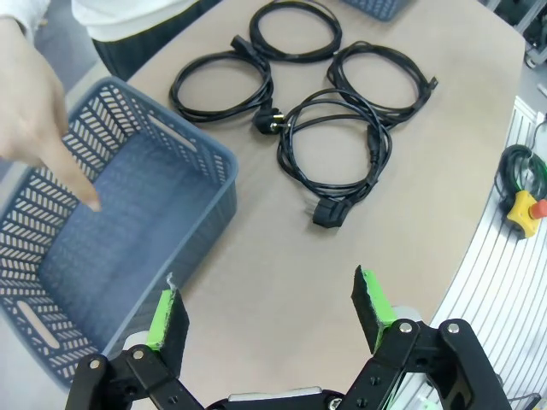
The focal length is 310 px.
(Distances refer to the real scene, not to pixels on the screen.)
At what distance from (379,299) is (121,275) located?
36.1 cm

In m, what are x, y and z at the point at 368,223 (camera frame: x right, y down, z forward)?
(0.127, 0.018, 0.404)

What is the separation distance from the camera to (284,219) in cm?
40.3

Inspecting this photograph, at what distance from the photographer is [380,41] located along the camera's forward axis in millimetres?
492

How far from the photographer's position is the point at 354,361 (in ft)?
1.169

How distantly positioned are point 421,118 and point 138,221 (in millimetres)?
458

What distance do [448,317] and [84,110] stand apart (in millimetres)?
678

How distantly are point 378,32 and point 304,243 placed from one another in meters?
0.423

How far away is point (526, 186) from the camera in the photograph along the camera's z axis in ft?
1.857

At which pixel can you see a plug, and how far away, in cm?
(329,213), 37.2 cm

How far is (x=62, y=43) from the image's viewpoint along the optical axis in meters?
1.177

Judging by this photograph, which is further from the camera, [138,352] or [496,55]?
[496,55]

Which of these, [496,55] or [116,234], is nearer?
[116,234]

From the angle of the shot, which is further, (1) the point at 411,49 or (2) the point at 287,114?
(1) the point at 411,49

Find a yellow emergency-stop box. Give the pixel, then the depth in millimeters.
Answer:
(521,205), 509 millimeters

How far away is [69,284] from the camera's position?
36.8cm

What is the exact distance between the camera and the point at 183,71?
450mm

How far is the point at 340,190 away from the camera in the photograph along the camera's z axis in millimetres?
408

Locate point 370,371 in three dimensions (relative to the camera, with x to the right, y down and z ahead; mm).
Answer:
(27, 46, 76)
